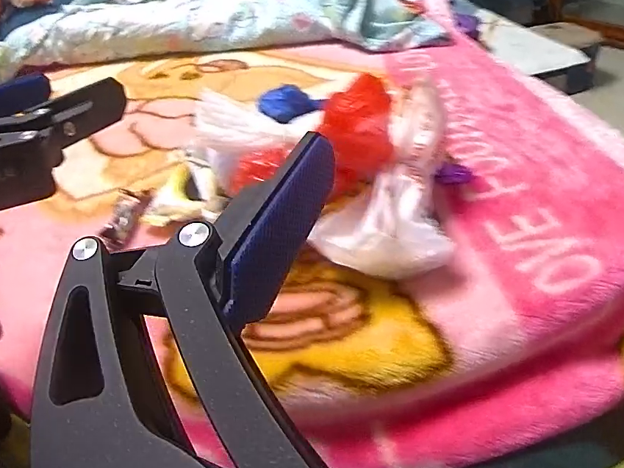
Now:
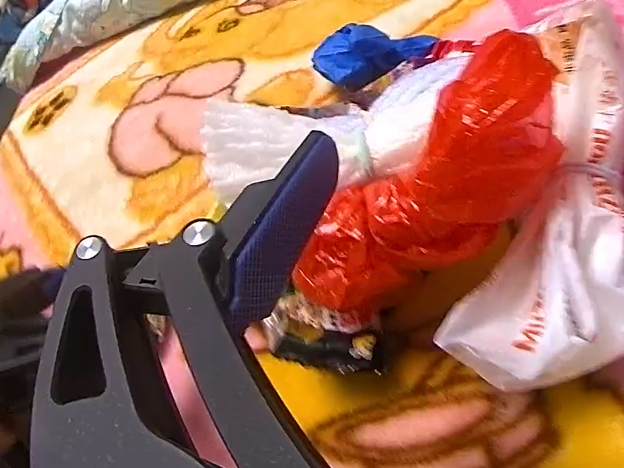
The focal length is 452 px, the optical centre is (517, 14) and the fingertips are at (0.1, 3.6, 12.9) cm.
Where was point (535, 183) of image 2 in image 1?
[373, 156]
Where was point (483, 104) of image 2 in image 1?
[349, 103]
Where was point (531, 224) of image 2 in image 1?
[372, 182]
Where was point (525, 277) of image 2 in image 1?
[362, 210]
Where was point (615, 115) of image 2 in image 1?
[429, 136]
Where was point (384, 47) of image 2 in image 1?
[306, 100]
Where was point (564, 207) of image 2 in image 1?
[389, 175]
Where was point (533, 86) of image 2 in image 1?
[376, 100]
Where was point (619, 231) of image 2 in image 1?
[418, 191]
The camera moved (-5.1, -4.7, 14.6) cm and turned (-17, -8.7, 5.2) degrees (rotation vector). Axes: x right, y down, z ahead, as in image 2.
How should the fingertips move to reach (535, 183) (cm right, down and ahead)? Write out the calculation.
Same point in image 1: (373, 156)
Lens distortion: large, but it mostly cancels out here
With the camera's turn undone = (373, 156) rotated by (17, 8.7, -5.2) degrees = (457, 23)
Parallax in y = 23 − 183 = -160 px
Pixels from centre = 23 − 14 = 9 px
Depth = (focal length × move down − pixels from centre × move ahead) ÷ parallax = (452 × (-4.7) − 9 × 14.6) ÷ (-160) = (-2124.4 − 131.4) ÷ (-160) = -2255.8 ÷ (-160) = 14.1 cm
Right of the camera ≈ 0.6 cm
Down from the camera ≈ 5.5 cm
Offset = (right, down, depth) − fingertips = (0.6, 5.5, 14.1) − (0.1, 3.6, 12.9) = (0.5, 1.9, 1.2) cm
Would closing now pinch that exact spot? no
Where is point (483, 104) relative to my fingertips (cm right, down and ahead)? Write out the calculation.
Same point in image 1: (349, 103)
Lens distortion: too large to triangulate
Depth ≈ 14.1 cm
Right of the camera = (x − centre x) × depth ÷ focal length = (483 − 517) × 14.1 ÷ 452 = -1.1 cm
Down from the camera = (y − centre y) × depth ÷ focal length = (104 − 14) × 14.1 ÷ 452 = 2.8 cm
Offset = (right, down, depth) − fingertips = (-1.1, 2.8, 14.1) − (0.1, 3.6, 12.9) = (-1.2, -0.8, 1.2) cm
Would closing now pinch that exact spot? maybe
